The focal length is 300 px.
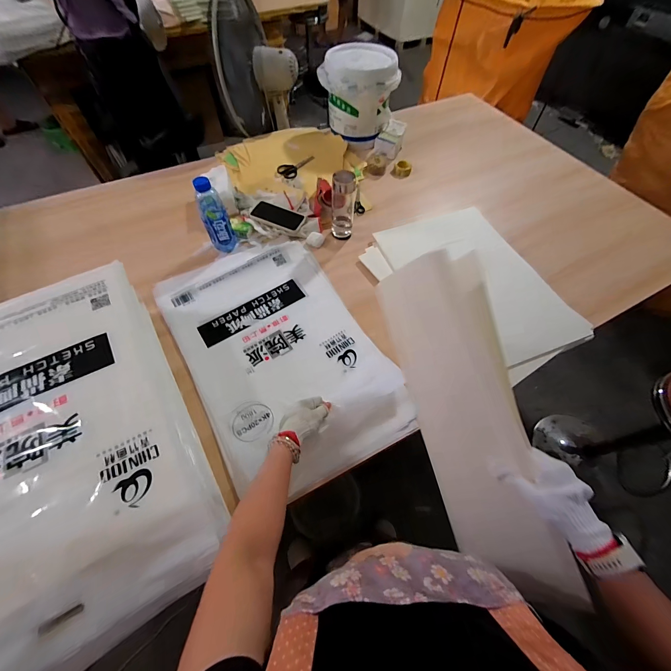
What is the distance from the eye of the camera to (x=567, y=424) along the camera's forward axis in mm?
1351

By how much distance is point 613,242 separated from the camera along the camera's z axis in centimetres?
98.7

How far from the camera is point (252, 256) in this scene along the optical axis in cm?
87.2

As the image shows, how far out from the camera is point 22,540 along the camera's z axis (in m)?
0.381

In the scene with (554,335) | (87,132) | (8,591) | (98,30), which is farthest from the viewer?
(87,132)

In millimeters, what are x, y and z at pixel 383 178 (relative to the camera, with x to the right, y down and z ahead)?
(171, -555, 1066)

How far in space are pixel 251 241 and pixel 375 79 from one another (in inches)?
26.75

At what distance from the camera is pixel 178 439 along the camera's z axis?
465 mm

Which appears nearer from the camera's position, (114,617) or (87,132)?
(114,617)

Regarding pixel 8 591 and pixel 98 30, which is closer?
pixel 8 591

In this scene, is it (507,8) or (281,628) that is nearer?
(281,628)

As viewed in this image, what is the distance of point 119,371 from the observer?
50.8 cm

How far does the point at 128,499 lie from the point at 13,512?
0.467ft

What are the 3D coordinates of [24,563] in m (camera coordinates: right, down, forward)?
(-0.386, 0.283, 0.374)

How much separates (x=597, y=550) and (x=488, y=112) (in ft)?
5.261

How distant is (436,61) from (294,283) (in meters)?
1.953

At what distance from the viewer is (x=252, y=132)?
1.226 m

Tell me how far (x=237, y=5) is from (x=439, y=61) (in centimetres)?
136.9

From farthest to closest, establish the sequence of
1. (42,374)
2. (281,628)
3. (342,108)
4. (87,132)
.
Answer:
(87,132) → (342,108) → (42,374) → (281,628)

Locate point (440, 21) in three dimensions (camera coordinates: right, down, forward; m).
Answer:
(0.609, -1.827, 1.755)

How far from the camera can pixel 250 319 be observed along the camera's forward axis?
76.9 cm

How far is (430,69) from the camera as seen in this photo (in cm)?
190.6

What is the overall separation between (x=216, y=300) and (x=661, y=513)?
6.725 ft
